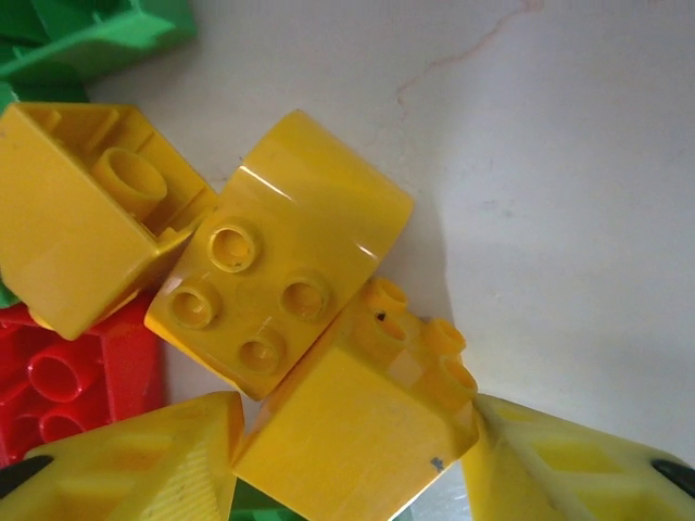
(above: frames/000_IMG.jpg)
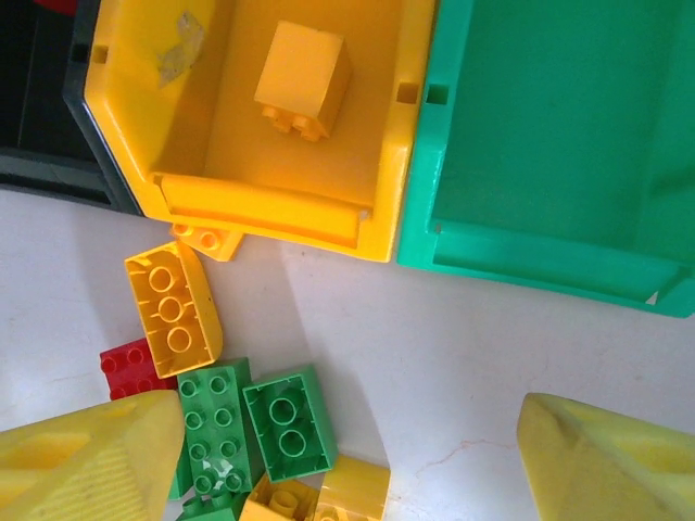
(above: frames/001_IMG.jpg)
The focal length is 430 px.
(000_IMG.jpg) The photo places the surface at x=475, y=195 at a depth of ninety-one millimetres.
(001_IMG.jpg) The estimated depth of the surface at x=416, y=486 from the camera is two hundred sixteen millimetres.
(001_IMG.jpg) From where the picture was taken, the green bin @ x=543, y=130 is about two hundred five millimetres away.
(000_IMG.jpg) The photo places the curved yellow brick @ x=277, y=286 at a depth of eighty-two millimetres.
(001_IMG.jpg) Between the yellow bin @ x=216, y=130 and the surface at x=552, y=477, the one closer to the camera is the surface at x=552, y=477.
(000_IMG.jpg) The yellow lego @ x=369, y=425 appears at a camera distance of seventy-seven millimetres.
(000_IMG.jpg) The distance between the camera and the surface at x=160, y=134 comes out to ninety-three millimetres.
